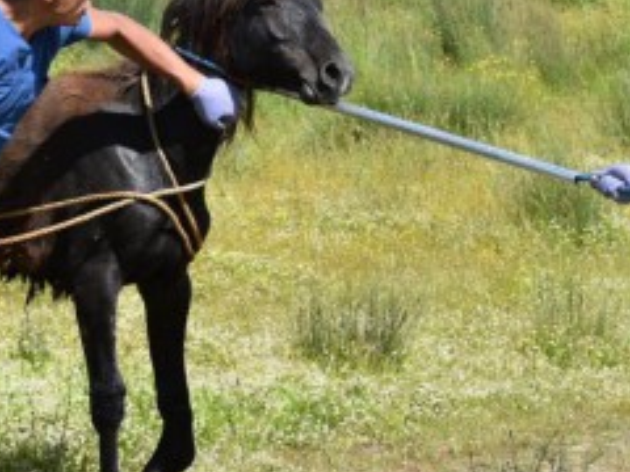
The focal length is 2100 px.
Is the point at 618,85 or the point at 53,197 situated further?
the point at 618,85

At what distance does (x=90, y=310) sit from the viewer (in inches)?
278

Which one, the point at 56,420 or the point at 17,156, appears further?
the point at 56,420

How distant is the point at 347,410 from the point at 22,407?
4.57ft

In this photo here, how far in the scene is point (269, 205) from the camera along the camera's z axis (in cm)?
1329

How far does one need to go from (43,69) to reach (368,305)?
3.78 m

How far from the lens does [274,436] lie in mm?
8740

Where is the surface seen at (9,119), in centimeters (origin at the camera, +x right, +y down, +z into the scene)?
(-94, -36, 649)

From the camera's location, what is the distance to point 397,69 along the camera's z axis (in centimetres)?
1691

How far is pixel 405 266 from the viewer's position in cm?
1206

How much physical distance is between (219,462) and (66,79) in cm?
171

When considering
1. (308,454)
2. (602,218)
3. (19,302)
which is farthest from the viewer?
(602,218)

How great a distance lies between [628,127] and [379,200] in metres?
3.05

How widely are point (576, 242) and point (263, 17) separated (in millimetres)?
5919

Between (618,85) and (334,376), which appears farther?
(618,85)

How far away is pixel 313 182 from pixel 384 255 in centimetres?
176

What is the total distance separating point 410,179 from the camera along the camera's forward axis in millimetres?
14033

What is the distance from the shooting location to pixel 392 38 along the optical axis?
58.1ft

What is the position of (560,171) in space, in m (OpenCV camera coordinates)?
(0.76, -0.20, 6.48)

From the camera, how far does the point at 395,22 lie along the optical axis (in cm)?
1834

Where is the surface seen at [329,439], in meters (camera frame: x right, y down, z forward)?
(0.06, 0.85, 8.80)

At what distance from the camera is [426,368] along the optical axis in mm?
9968

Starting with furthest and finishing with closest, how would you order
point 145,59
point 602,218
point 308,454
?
point 602,218
point 308,454
point 145,59
